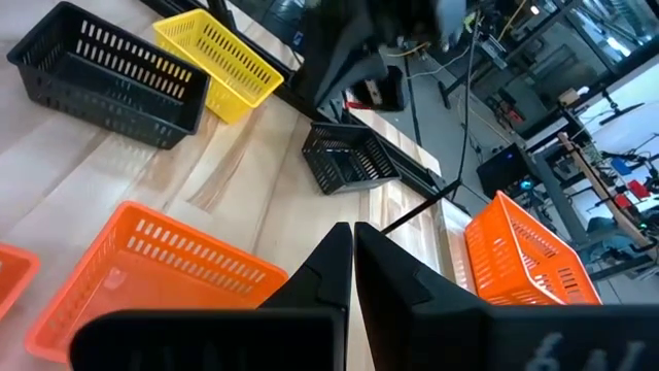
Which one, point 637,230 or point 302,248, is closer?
point 302,248

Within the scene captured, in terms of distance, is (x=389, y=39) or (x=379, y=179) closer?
(x=389, y=39)

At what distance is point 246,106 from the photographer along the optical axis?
0.427m

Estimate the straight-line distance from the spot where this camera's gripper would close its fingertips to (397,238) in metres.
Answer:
0.467

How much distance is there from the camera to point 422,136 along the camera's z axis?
3.270 m

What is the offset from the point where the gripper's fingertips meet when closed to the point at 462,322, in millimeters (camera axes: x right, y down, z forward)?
(7, -1, -67)

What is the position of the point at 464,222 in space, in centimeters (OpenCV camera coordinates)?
(16.2, 4.3, 39.6)

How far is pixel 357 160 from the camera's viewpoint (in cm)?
61.3

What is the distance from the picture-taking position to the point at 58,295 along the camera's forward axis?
7.93 inches

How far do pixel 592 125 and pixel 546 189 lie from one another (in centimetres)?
101.4

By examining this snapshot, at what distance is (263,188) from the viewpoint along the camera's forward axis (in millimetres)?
436

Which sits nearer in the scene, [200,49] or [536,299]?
[536,299]

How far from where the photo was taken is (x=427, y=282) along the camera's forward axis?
67mm

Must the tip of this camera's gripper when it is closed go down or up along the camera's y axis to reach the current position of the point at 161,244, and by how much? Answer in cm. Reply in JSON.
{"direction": "down", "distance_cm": 3.2}

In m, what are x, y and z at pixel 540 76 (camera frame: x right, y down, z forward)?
(2.761, -1.411, 4.321)

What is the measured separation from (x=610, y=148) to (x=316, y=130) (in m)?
3.994

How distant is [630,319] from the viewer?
0.036 meters

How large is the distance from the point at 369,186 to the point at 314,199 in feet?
0.392

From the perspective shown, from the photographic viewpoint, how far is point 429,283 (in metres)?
0.067

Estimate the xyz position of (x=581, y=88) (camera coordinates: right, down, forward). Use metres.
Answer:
(2.883, -1.107, 3.776)

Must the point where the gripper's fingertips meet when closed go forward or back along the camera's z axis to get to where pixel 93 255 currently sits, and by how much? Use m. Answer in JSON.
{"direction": "forward", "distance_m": 0.117}

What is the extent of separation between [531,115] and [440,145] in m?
1.978

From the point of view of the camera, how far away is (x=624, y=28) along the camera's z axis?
376.6 centimetres

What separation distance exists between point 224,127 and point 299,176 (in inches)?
4.84

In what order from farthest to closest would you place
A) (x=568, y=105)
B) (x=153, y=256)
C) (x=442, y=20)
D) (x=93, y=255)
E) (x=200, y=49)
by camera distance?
(x=568, y=105) > (x=200, y=49) > (x=153, y=256) > (x=442, y=20) > (x=93, y=255)

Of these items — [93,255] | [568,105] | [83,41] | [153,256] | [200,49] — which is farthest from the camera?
[568,105]

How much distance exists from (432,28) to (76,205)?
33.6cm
